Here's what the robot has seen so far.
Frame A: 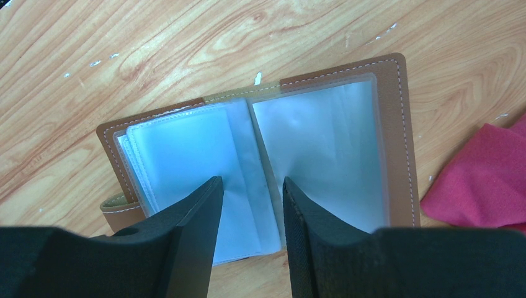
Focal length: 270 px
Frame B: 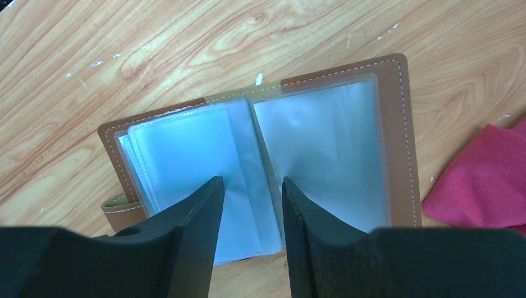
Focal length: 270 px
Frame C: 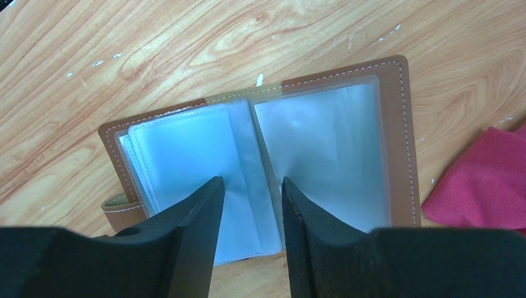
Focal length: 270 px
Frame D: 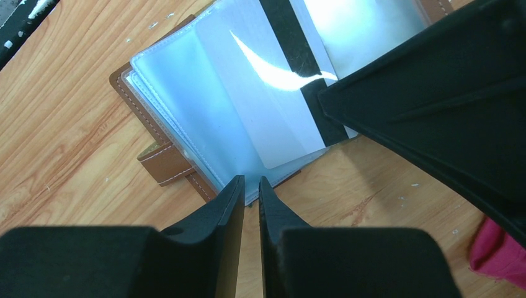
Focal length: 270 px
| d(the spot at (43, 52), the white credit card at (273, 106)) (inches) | 5 |
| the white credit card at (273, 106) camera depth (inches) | 6 |
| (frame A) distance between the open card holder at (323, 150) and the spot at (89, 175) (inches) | 5 |
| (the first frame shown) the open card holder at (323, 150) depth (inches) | 6 |
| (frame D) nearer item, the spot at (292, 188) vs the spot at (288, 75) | spot at (288, 75) |
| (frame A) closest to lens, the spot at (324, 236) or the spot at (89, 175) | spot at (324, 236) |
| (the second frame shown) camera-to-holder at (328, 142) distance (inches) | 6 |
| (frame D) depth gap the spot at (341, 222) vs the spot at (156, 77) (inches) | 1 |
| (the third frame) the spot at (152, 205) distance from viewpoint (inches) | 6 |
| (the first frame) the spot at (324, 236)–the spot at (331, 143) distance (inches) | 3 |
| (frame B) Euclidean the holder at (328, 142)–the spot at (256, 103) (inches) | 2 |
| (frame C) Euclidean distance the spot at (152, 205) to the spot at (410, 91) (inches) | 6 |
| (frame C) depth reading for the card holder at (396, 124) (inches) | 6 |
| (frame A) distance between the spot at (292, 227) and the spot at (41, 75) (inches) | 6 |
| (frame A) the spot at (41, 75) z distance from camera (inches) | 5 |
